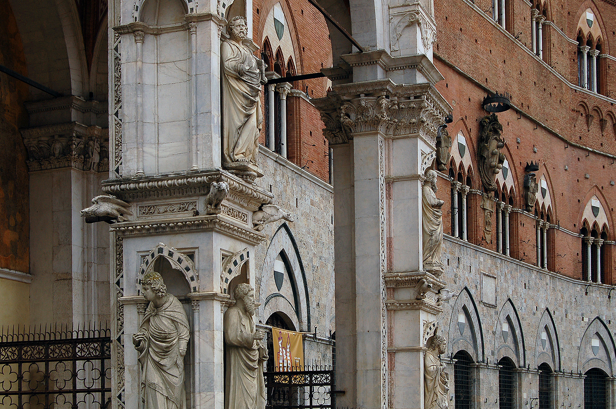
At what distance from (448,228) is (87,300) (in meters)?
15.5

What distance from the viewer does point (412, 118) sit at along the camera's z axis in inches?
489

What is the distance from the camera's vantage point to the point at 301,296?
19454mm

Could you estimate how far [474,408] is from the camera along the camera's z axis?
89.6 feet

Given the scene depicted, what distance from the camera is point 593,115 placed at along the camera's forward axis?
127ft

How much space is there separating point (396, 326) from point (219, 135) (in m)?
4.97

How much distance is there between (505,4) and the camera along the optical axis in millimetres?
33048

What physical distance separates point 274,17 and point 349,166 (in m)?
7.28

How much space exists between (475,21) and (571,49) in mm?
9495

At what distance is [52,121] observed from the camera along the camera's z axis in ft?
43.9

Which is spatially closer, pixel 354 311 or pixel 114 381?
pixel 114 381

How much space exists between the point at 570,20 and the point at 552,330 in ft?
39.3

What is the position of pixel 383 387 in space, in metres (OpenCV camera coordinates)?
(0.89, 2.16, 11.86)

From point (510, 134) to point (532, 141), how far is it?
2.06m

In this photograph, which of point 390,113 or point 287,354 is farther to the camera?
point 287,354

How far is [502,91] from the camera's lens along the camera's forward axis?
31659mm

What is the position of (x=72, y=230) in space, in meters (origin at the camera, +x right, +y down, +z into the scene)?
(-3.06, 0.34, 13.08)

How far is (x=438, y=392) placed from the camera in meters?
12.2

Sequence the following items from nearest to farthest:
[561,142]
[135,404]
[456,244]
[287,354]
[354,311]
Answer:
[135,404] < [354,311] < [287,354] < [456,244] < [561,142]

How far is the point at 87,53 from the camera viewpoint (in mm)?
13574

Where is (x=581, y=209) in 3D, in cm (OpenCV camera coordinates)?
(998, 17, 3678)

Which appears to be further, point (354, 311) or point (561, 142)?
point (561, 142)

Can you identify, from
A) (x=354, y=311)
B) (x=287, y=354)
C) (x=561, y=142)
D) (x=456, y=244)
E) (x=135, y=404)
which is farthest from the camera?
(x=561, y=142)
